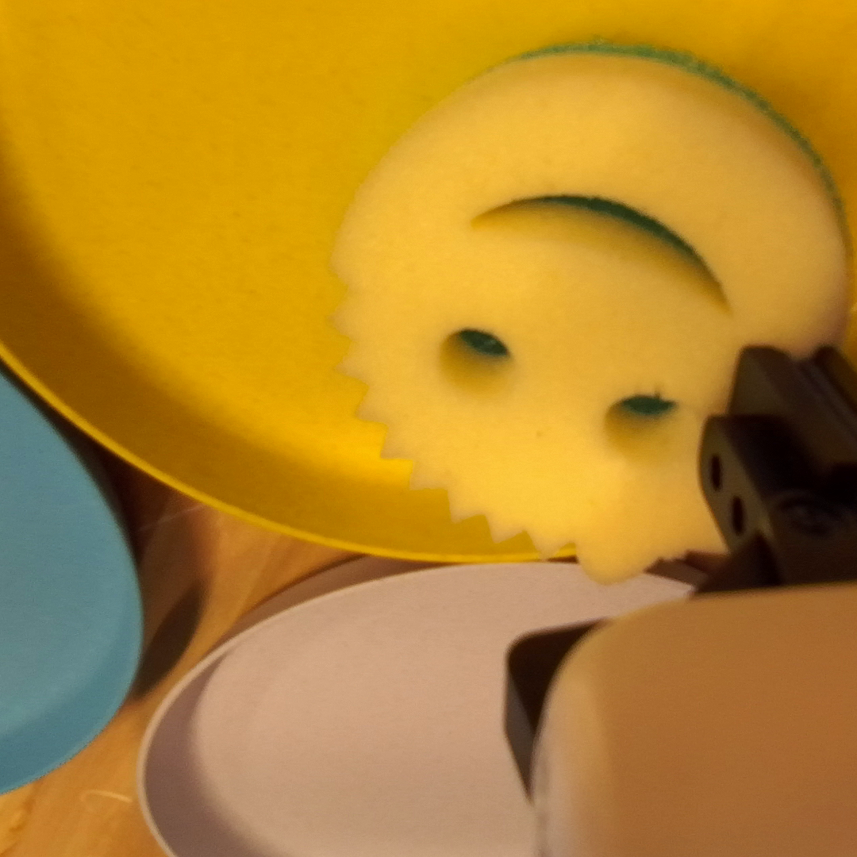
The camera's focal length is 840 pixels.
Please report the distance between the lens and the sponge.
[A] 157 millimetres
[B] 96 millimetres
A
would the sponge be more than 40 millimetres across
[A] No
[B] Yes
B
